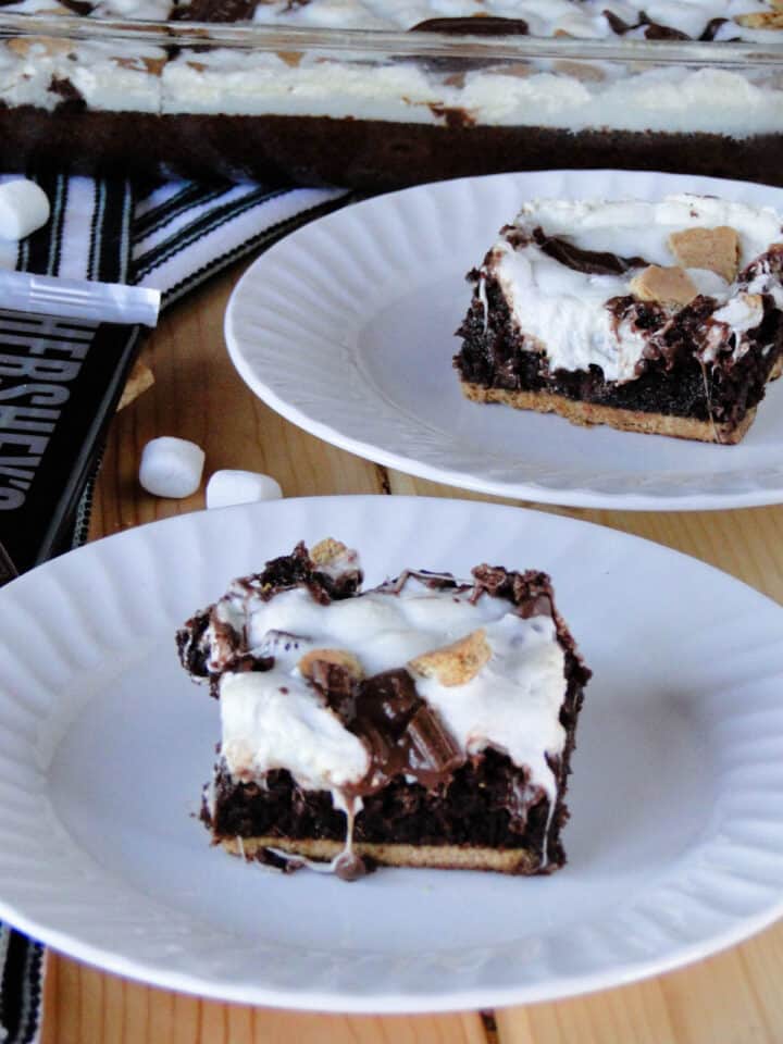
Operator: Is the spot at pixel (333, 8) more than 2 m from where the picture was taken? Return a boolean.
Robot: False
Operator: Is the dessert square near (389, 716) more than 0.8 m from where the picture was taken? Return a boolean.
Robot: False
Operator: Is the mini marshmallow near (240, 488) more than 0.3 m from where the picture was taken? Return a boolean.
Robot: True
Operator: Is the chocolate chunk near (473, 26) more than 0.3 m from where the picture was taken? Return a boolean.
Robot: True
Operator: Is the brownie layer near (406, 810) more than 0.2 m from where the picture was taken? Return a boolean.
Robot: True
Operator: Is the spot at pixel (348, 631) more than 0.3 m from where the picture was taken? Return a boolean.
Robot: True
